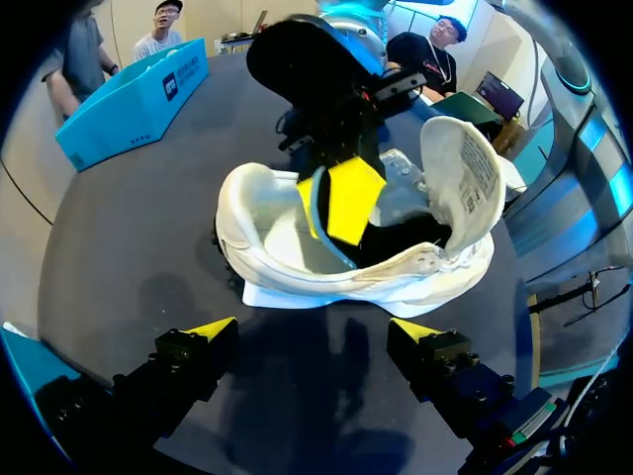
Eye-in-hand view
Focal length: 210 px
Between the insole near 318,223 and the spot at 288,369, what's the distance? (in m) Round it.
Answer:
0.14 metres
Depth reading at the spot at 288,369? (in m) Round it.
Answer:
The depth is 0.16 metres.
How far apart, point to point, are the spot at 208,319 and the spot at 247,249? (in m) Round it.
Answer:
It's about 0.12 metres.
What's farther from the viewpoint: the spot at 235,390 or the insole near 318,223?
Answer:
Looks like the spot at 235,390.
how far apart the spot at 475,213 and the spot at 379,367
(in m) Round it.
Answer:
0.16 metres
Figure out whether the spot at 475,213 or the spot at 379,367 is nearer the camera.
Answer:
Should be the spot at 475,213.
